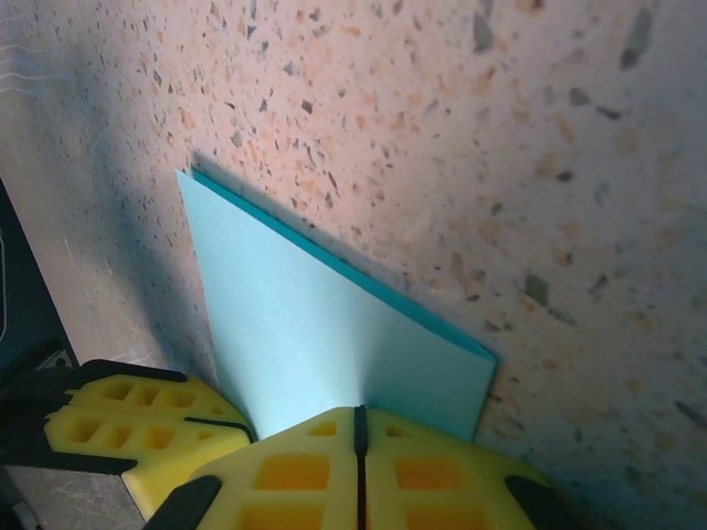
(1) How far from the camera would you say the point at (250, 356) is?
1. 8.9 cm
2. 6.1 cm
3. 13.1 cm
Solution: 3.
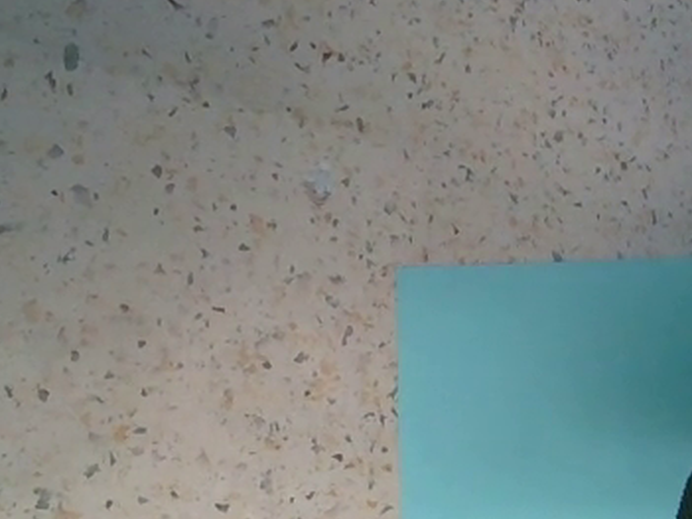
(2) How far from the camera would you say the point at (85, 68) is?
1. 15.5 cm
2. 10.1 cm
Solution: 1.
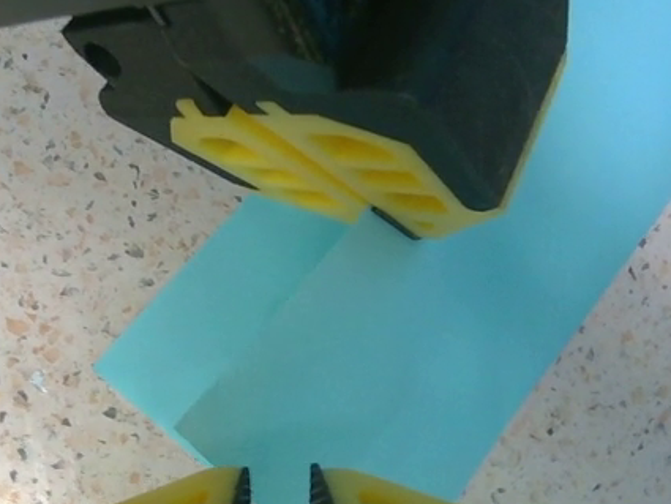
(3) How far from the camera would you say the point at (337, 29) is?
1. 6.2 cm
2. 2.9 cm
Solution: 1.
